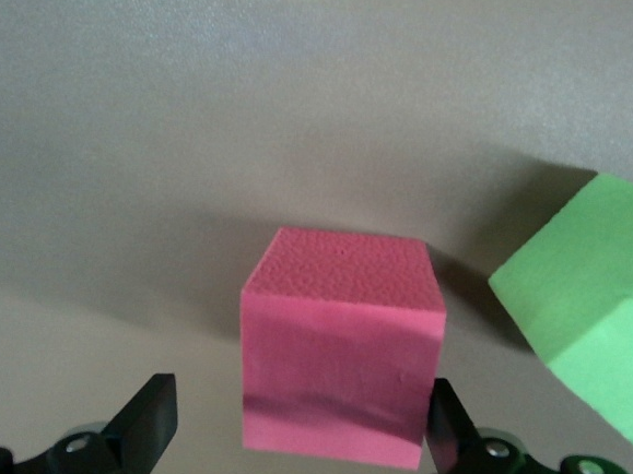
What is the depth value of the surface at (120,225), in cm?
Around 18.7 centimetres.

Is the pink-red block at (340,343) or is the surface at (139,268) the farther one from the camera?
The surface at (139,268).

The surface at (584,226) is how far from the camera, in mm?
Around 145 millimetres.

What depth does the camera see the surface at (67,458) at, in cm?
Around 10.1 centimetres.

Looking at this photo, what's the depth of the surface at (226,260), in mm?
Around 187 millimetres.

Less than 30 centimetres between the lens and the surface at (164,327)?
Yes.

